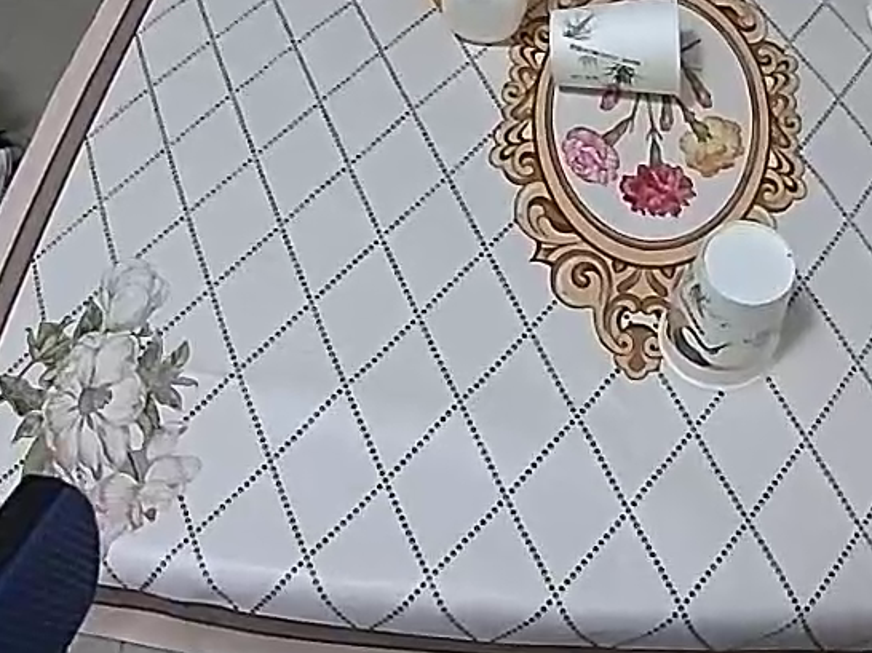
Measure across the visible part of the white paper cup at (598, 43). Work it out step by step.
Real span ≈ 8.8 cm
Opposite edges: (550, 43), (681, 43)
Span in pixels = 681 - 550 = 131 px
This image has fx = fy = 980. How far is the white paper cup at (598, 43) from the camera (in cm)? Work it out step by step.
Distance = focal length · real span / span in pixels = 980 · 8.8 / 131 = 65.8 cm
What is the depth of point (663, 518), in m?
0.509
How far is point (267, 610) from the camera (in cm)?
49.0
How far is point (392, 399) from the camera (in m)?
0.556
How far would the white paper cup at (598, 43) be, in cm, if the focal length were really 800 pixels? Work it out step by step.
Distance = focal length · real span / span in pixels = 800 · 8.8 / 131 = 53.7 cm
